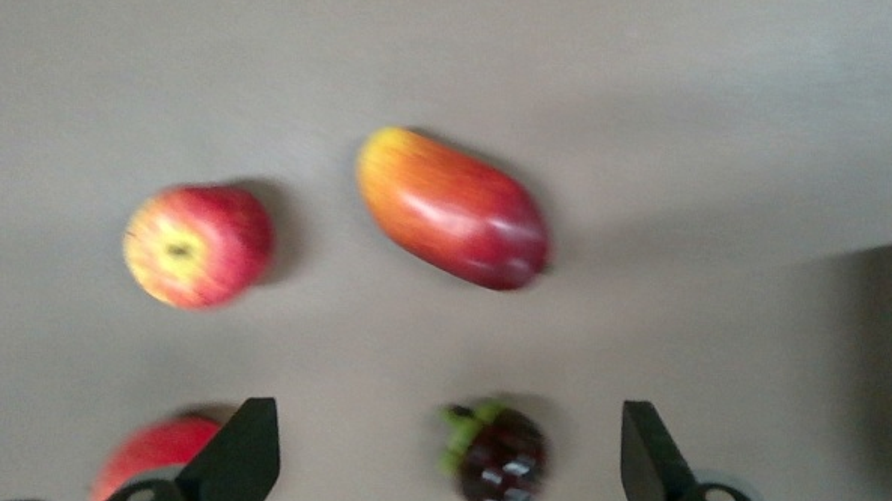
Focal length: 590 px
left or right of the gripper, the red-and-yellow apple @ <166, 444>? left
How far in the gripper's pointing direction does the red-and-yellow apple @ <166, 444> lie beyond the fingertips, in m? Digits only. 0.162
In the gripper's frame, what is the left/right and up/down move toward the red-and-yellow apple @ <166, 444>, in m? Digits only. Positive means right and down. -0.175, 0.087
